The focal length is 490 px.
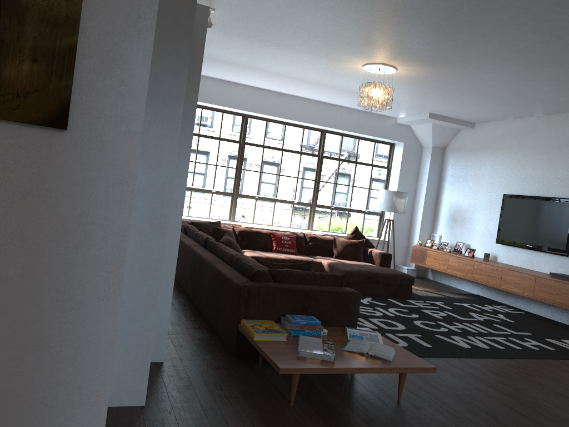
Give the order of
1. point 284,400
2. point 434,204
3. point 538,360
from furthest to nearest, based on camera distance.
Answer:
1. point 434,204
2. point 538,360
3. point 284,400

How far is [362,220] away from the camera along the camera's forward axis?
986 centimetres

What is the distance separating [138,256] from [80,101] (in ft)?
4.76

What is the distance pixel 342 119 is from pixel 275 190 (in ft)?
5.85

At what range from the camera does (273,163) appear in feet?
29.6

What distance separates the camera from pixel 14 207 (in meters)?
1.25

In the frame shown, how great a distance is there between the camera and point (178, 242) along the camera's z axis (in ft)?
10.9

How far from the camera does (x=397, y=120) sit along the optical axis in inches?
372

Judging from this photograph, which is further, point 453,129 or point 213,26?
point 453,129

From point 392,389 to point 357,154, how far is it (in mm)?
6708

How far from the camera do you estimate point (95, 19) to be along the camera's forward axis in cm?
128

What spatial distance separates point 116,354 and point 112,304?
4.66ft

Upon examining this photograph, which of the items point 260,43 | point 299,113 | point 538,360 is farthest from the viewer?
point 299,113

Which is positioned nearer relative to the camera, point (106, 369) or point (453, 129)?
point (106, 369)

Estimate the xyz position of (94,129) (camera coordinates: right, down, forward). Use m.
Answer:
(-0.50, -0.22, 1.30)

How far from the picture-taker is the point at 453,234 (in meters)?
9.11

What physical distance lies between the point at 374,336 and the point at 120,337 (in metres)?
1.89

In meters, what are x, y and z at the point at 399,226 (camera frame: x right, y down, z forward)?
(2.27, 0.25, 9.74)

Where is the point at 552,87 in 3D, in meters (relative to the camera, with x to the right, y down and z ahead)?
(3.27, -1.54, 6.02)

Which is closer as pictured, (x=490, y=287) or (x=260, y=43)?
(x=260, y=43)

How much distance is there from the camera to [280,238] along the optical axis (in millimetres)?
7619

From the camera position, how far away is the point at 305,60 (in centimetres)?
638

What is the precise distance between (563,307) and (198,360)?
5.15 metres
